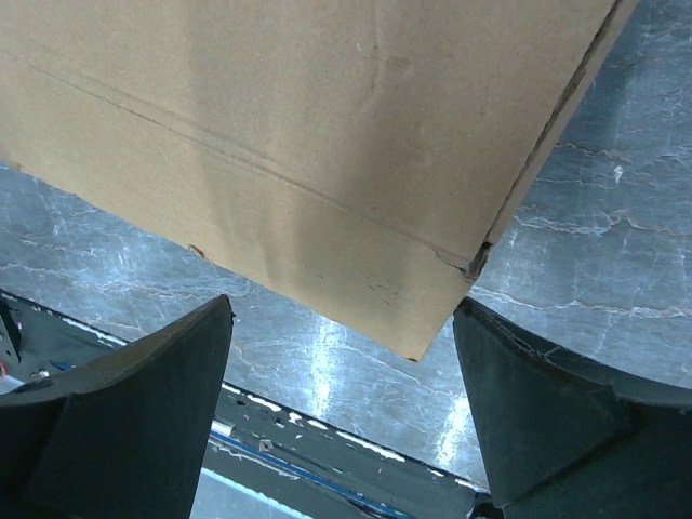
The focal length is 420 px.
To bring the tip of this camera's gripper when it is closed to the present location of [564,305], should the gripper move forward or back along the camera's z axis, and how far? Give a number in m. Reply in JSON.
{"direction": "forward", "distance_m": 0.039}

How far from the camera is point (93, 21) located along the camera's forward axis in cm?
12.6

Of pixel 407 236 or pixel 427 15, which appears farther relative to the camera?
pixel 407 236

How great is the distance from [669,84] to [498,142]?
0.288 feet

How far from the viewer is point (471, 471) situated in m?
0.259

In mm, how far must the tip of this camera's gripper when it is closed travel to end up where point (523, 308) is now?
97

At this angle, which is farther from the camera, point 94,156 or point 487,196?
point 94,156

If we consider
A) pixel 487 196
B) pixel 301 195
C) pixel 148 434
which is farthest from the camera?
pixel 301 195

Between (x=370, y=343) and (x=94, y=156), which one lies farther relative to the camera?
(x=370, y=343)

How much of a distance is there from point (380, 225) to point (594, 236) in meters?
0.101

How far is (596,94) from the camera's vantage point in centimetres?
14.8

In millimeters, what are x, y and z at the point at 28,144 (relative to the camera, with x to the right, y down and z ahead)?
(-123, -45, 161)

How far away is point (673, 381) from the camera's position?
18.6 cm

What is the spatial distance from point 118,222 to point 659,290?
0.956ft

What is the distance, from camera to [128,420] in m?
0.078

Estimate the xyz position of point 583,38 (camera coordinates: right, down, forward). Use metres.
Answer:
(0.047, -0.044, 0.083)

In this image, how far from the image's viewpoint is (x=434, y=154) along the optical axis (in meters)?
0.108

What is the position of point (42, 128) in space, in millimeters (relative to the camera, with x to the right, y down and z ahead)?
(-113, -49, 156)

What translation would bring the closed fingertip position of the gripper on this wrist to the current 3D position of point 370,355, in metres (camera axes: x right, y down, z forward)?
(0.016, 0.038, 0.094)

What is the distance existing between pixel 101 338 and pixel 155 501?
0.962 ft

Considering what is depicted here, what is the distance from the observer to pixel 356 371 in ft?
0.831

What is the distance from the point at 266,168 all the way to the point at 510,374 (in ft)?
0.295

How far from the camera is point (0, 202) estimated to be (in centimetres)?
30.1

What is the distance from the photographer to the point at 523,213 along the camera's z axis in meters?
0.176

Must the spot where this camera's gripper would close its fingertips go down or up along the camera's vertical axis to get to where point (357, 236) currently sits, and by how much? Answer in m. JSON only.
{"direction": "up", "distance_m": 0.024}

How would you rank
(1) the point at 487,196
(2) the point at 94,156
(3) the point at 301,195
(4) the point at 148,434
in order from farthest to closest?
(2) the point at 94,156 > (3) the point at 301,195 > (1) the point at 487,196 > (4) the point at 148,434

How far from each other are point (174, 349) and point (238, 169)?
6.1cm
